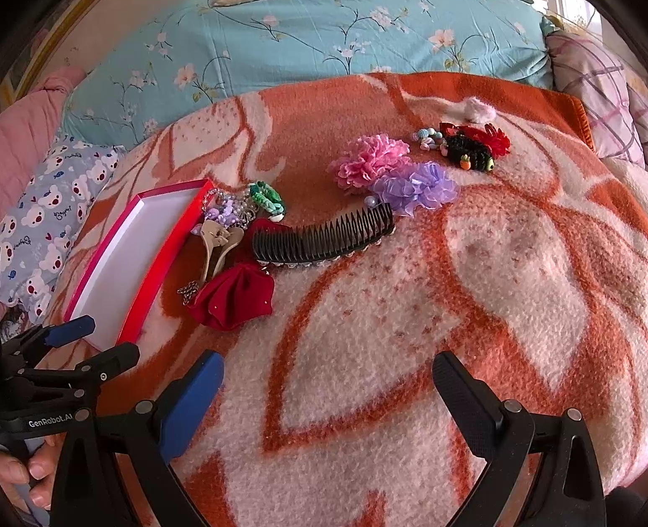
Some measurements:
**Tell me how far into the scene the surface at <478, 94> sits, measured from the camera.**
approx. 37.7 cm

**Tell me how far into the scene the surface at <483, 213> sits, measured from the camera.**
approx. 21.8 cm

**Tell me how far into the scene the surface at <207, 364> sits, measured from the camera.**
approx. 9.1 cm

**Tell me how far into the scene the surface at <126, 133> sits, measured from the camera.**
approx. 50.9 cm

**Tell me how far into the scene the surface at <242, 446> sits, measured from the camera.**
approx. 13.6 cm

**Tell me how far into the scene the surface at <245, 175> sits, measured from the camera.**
approx. 40.5 cm

